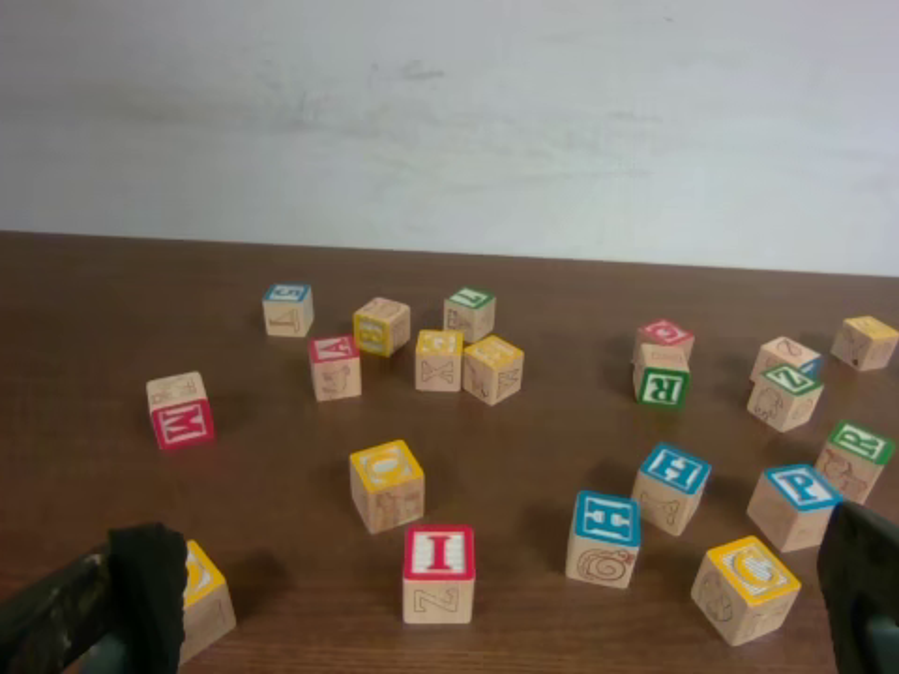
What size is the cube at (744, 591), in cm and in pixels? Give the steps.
Real span ~ 4.5 cm
Edges: (706, 553), (779, 626)
Span in the image = sqrt((779 - 706)**2 + (626 - 553)**2) = 103 px
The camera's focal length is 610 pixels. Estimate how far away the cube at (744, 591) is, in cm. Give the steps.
Distance from the camera = focal length * real span / span in the image = 610 * 4.5 / 103 = 26.7 cm
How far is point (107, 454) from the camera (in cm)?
35.0
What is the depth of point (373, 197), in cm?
60.2
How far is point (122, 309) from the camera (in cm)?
49.5
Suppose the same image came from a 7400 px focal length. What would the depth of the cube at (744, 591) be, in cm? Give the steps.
Distance from the camera = focal length * real span / span in the image = 7400 * 4.5 / 103 = 323.3 cm
